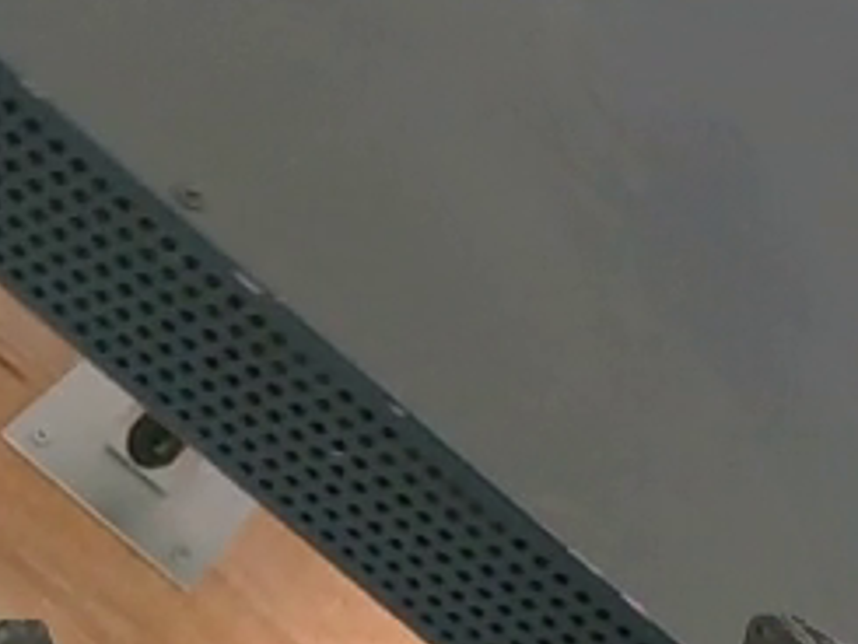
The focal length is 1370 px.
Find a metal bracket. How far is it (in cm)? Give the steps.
Position in the image: (176, 512)
Opposite edges: (42, 396), (224, 550)
Apparent size = √((224 - 42)² + (550 - 396)²) = 238 px
Real size ≈ 10.1 cm
Depth = focal length · real size / apparent size = 1370 · 10.1 / 238 = 58.1 cm
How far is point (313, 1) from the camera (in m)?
0.290
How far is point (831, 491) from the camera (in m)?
0.302
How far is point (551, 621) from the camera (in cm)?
25.7
